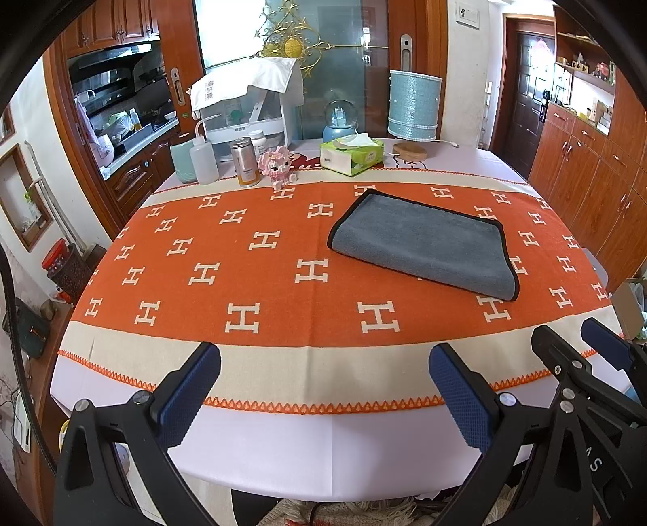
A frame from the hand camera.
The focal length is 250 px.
1. Which sits further from the lens, the worktop @ (324,445) or the orange cloth @ (243,259)?
The orange cloth
2. Is distance camera to the white bottle @ (204,162) smaller than 0.29 m?
No
3. the camera and the green tissue box @ (352,156) less than 0.22 m apart?
No
4. which one closer to camera, the surface at (447,147) or the blue lamp @ (415,109)?
The blue lamp @ (415,109)
5. In terms of distance to the camera, which is greater: the grey towel @ (425,247) or the pink toy @ (277,166)?
The pink toy
6. What's the straight distance from the silver can @ (245,162) over to the orange cloth @ (243,259)?
0.258 m
7. Using depth, how far is the grey towel @ (425,247) from the white bottle @ (204,162)?
0.550 m
8. Between the silver can @ (245,162) and the surface at (411,406), which is further from where the shot was taken?
The silver can @ (245,162)
